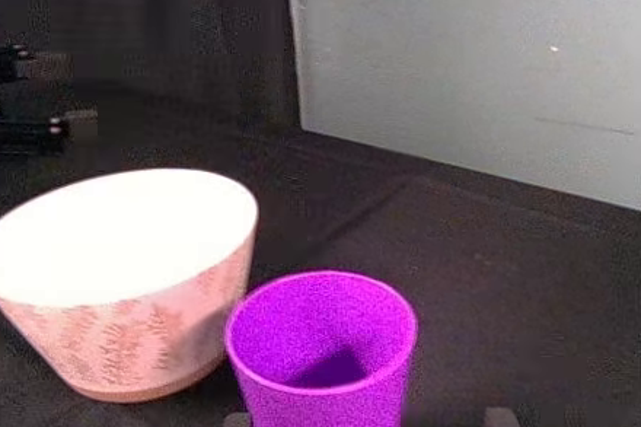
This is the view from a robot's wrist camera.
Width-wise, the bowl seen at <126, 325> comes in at 108 millimeters.
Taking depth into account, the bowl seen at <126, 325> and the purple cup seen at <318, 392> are 105 millimeters apart.
